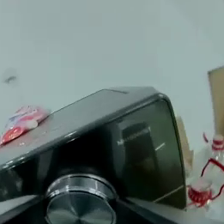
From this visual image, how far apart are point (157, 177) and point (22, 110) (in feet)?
1.545

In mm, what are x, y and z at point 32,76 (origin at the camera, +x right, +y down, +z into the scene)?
(-518, -256, 765)

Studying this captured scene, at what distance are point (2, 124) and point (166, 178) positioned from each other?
1107 millimetres

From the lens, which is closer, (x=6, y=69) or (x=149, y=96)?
(x=149, y=96)

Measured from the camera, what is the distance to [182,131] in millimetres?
899

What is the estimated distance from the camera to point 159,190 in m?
0.114

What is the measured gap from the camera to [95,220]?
7.6cm

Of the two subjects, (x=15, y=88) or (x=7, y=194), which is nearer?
(x=7, y=194)

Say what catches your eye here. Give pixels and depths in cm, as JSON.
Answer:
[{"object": "dial", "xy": [82, 211], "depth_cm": 7.3}]

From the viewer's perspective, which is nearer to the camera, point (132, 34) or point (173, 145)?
point (173, 145)

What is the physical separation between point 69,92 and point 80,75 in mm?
127

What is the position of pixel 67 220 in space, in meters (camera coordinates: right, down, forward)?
(-0.030, 0.080, 0.072)

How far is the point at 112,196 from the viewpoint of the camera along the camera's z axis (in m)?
0.085

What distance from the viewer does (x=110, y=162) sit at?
0.315 feet

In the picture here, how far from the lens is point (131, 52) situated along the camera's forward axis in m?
0.824

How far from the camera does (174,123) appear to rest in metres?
0.111

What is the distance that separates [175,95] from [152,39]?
15.88 inches

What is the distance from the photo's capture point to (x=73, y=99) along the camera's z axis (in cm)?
82.8
